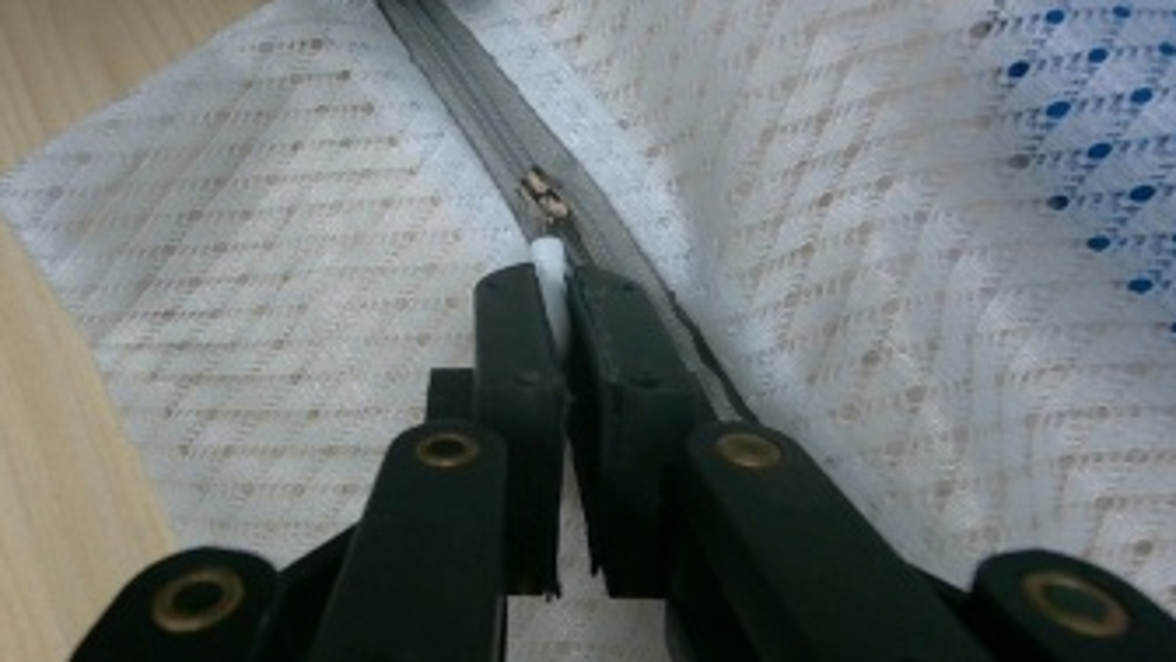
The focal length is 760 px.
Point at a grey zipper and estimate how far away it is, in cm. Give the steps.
Location: (554, 197)
Endpoints: (526, 236), (593, 184)
Span in pixels = √((593 - 526)² + (236 - 184)²) = 85 px
True span ≈ 1.3 cm
Depth = focal length × true span / span in pixels = 760 × 1.3 / 85 = 11.6 cm
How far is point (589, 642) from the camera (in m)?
0.108
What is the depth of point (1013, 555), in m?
0.055
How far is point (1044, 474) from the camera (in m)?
0.100
